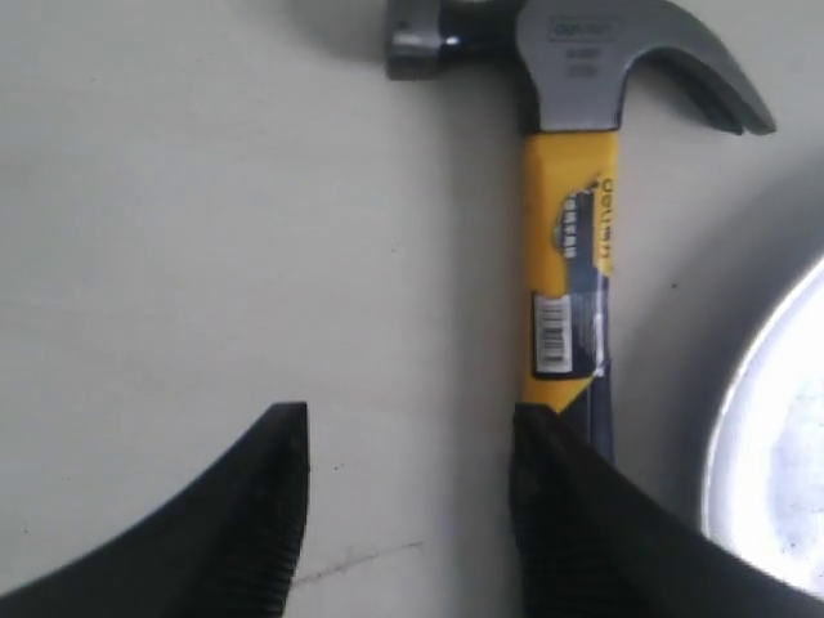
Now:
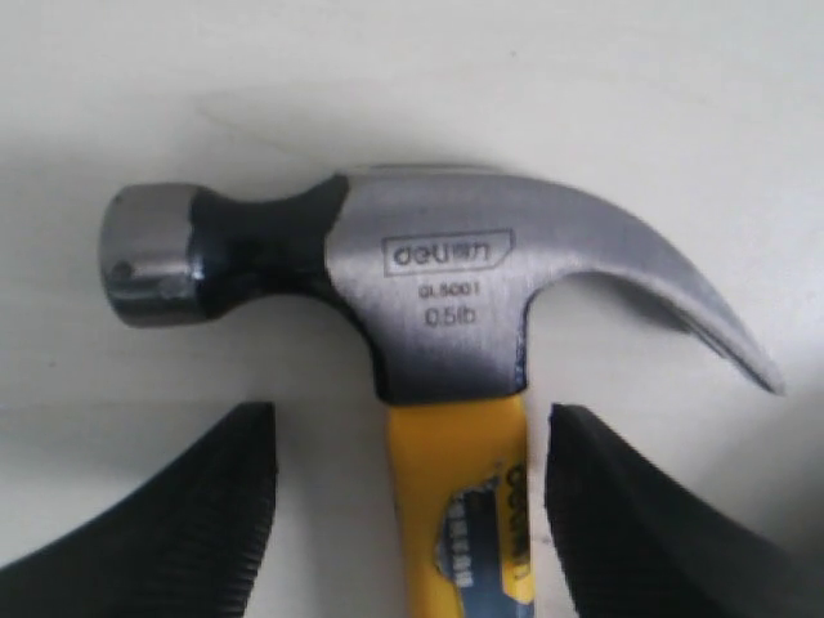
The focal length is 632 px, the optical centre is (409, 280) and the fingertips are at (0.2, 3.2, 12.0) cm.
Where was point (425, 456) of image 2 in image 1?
[553, 167]
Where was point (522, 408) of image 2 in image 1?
[614, 141]
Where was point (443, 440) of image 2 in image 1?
[567, 157]
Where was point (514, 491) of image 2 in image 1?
[606, 195]
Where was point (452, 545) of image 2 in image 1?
[565, 228]
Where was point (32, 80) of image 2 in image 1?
out of view
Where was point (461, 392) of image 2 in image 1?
[582, 123]
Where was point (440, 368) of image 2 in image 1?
[573, 106]
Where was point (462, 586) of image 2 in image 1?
[568, 257]
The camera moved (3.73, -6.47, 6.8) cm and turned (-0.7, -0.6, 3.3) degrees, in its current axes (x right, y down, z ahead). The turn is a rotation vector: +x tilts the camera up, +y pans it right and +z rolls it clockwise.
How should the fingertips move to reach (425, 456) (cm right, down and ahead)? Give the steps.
In image 1: (553, 167)
Lens distortion: small
Without the rotation = (553, 167) rotated by (0.7, 0.6, -3.3) degrees = (553, 150)
Shift in y = 150 - 456 = -306 px
Pixels from centre = 150 - 280 = -130 px
Depth = (focal length · move down - pixels from centre · move ahead) / shift = (632 · (-6.47) - (-130) · 6.8) / (-306) = (-4089.04 - (-884)) / (-306) = -3205.04 / (-306) = 10.5 cm
Right of the camera = (x - centre x) · depth / focal length = (425 - 409) · 10.5 / 632 = 0.3 cm
Down from the camera = (y - centre y) · depth / focal length = (456 - 280) · 10.5 / 632 = 2.9 cm
Offset = (right, down, depth) - fingertips = (0.3, 2.9, 10.5) - (0.2, 3.2, 12.0) = (0.1, -0.3, -1.5) cm
Between the fingers? yes
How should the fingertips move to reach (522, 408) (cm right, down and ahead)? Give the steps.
In image 1: (614, 141)
Lens distortion: small
Without the rotation = (614, 141) rotated by (0.7, 0.6, -3.3) degrees = (613, 121)
Shift in y = 121 - 408 = -287 px
Pixels from centre = 121 - 280 = -159 px
Depth = (focal length · move down - pixels from centre · move ahead) / shift = (632 · (-6.47) - (-159) · 6.8) / (-287) = (-4089.04 - (-1081.2)) / (-287) = -3007.84 / (-287) = 10.5 cm
Right of the camera = (x - centre x) · depth / focal length = (522 - 409) · 10.5 / 632 = 1.9 cm
Down from the camera = (y - centre y) · depth / focal length = (408 - 280) · 10.5 / 632 = 2.1 cm
Offset = (right, down, depth) - fingertips = (1.9, 2.1, 10.5) - (0.2, 3.2, 12.0) = (1.7, -1.1, -1.5) cm
Between the fingers? maybe
